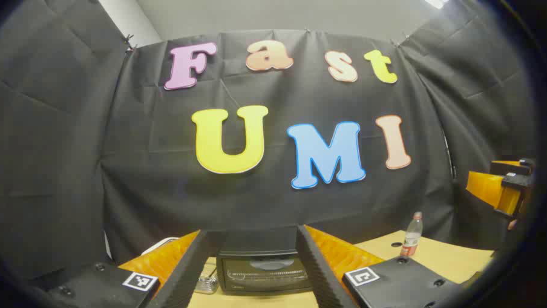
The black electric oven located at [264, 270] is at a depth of 445 mm.
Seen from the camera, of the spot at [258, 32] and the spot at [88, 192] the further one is the spot at [258, 32].
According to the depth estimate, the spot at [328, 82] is 978 mm from the camera.
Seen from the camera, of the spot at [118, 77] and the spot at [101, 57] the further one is the spot at [118, 77].
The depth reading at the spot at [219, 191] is 758 mm.
